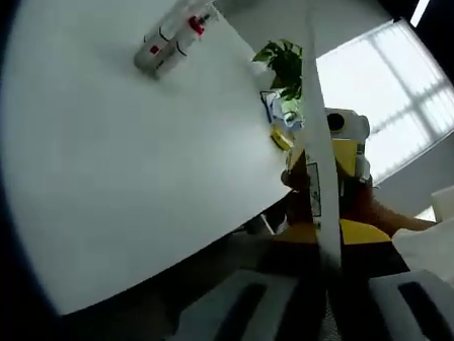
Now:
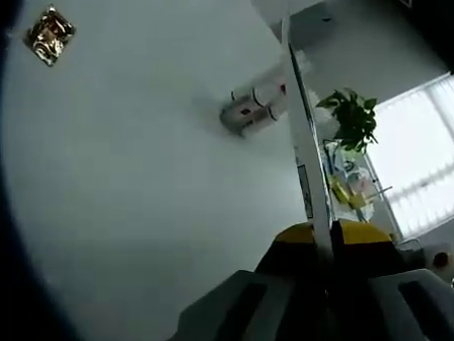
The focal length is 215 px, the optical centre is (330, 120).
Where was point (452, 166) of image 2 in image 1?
[403, 112]
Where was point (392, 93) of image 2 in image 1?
[334, 43]
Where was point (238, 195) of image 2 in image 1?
[149, 132]
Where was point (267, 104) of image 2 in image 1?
[173, 37]
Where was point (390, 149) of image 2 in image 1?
[336, 97]
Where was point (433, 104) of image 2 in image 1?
[377, 51]
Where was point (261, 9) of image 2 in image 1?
out of view
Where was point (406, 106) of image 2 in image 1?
[350, 55]
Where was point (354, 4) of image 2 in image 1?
out of view
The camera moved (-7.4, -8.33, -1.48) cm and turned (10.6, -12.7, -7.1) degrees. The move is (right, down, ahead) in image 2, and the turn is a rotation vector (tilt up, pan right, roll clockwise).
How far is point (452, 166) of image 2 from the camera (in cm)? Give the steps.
Same point in image 1: (403, 112)
Lens distortion: too large to triangulate
Depth by eye ≈ 232.5 cm
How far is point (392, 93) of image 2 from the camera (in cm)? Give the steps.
Same point in image 1: (334, 43)
Lens distortion: small
Without the rotation = (334, 43) rotated by (-10.6, 12.7, 7.1) degrees = (388, 88)
Shift in y = 88 − 93 = -5 px, too small to triangulate
Depth by eye ≈ 276.1 cm
